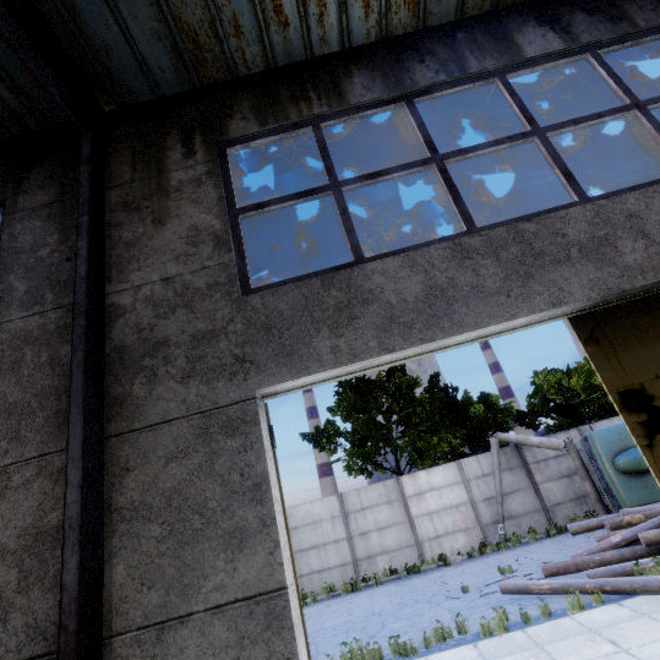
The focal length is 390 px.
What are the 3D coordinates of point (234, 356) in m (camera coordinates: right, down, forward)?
(-0.81, 0.23, 3.36)

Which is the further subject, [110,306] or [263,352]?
[110,306]

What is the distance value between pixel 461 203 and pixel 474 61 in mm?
2043

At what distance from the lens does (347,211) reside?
391 cm

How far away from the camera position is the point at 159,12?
4177 mm

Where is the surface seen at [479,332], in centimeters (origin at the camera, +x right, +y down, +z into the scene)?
(125, 2, 325)

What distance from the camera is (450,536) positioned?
56.5ft

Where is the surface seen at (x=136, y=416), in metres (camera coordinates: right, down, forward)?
(-1.58, 0.71, 3.25)

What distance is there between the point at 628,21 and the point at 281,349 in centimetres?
553

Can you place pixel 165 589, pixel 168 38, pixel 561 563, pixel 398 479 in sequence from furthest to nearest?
pixel 398 479, pixel 561 563, pixel 168 38, pixel 165 589

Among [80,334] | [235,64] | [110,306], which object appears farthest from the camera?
[235,64]

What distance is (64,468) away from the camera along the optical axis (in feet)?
10.3

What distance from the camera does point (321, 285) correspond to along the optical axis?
3.53 meters

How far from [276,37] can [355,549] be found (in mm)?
18582

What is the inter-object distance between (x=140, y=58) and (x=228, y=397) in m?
4.08

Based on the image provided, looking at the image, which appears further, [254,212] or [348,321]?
[254,212]

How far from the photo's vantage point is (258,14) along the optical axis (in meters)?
4.36

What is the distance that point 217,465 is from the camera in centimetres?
301

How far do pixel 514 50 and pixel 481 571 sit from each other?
14.7m

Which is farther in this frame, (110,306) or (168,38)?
(168,38)

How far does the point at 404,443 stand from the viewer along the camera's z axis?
71.8ft

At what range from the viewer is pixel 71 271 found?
3934 millimetres

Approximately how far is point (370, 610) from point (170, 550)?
12403 mm
